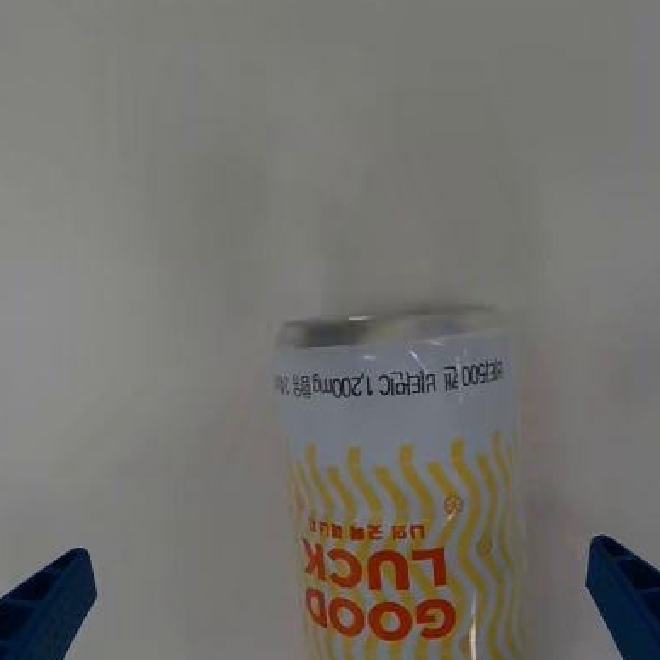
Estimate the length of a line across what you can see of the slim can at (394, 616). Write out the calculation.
True size: about 4.6 cm
Edges: (305, 622), (523, 608)
Size in the image = sqrt((523 - 305)^2 + (622 - 608)^2) = 218 px
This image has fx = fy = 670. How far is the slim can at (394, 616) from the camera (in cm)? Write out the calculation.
Depth = focal length * true size / size in the image = 670 * 4.6 / 218 = 14.1 cm
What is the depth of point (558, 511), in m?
0.167
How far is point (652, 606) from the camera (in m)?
0.119
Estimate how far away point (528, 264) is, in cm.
16.2
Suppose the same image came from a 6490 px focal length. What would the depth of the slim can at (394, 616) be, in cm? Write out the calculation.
Depth = focal length * true size / size in the image = 6490 * 4.6 / 218 = 136.9 cm
